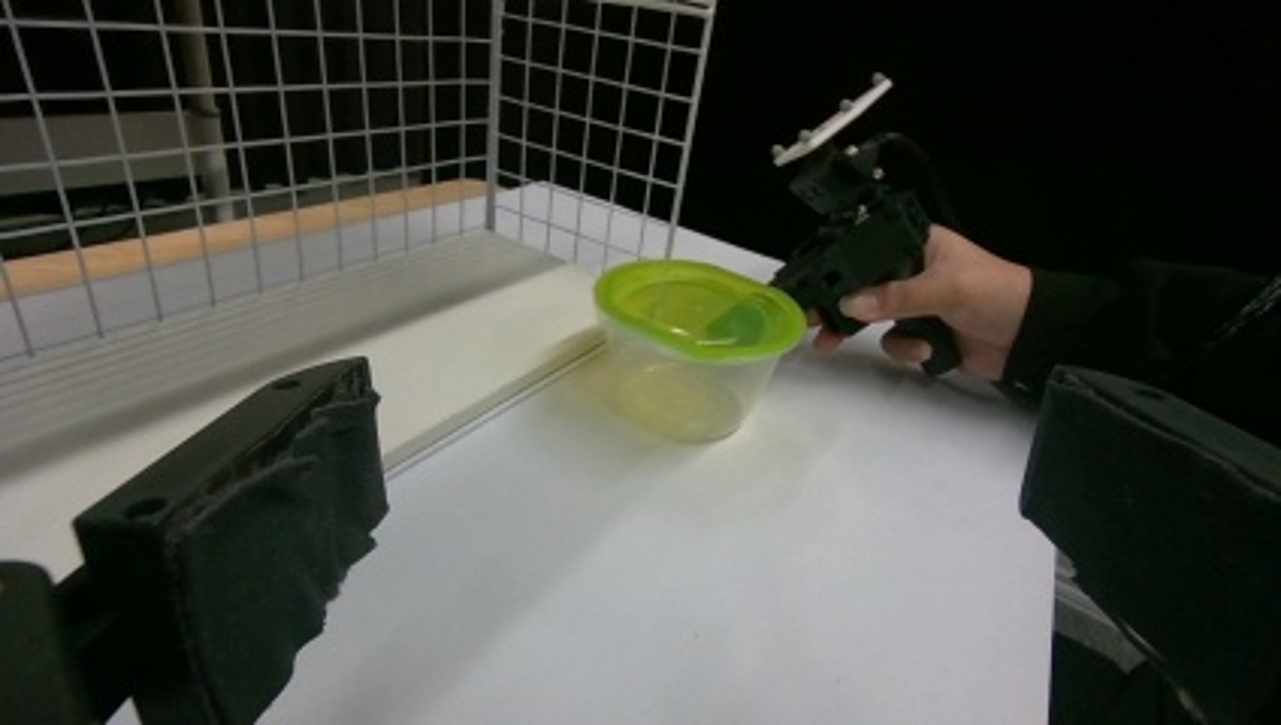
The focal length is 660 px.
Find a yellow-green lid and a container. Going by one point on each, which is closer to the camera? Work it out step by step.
Yellow-green lid: at (690, 306), depth: about 36.9 cm
Container: at (666, 345), depth: about 29.0 cm
Compare the depths: 29.0 < 36.9
Closer: container
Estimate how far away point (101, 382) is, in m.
0.274
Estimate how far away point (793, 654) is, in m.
0.229
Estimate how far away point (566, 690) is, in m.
0.205
